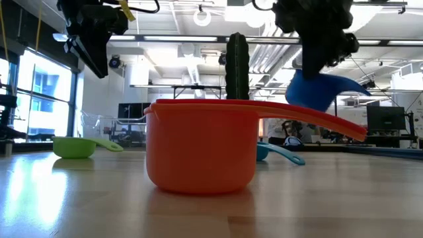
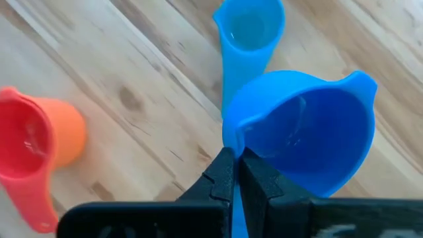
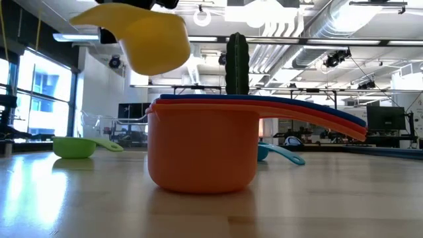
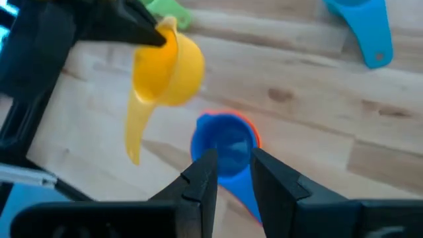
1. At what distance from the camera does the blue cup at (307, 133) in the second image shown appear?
145 mm
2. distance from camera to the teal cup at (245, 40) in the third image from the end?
219 mm
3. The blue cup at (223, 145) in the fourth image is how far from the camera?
286 mm
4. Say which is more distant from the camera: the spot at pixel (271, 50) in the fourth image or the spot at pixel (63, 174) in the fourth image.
The spot at pixel (63, 174) in the fourth image
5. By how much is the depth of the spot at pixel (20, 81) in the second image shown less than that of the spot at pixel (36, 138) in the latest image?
177 mm
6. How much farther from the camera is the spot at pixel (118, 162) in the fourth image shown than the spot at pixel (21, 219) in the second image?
89 mm
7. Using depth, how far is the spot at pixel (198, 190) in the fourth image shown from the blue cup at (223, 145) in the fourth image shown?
225 mm
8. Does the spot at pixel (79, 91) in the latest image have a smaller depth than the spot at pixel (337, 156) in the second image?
No
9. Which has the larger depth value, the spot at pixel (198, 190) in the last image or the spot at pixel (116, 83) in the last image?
The spot at pixel (116, 83) in the last image
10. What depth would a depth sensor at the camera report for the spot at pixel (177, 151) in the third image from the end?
244 mm
